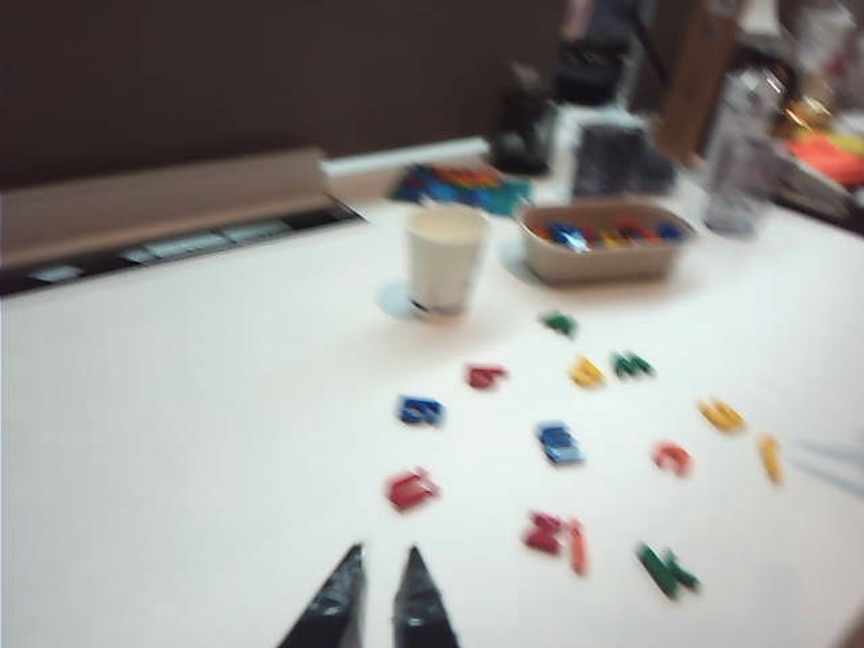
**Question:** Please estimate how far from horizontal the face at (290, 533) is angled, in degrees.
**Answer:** 0

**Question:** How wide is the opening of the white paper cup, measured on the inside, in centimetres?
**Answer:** 6.3

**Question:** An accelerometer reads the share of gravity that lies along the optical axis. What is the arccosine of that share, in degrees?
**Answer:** 56

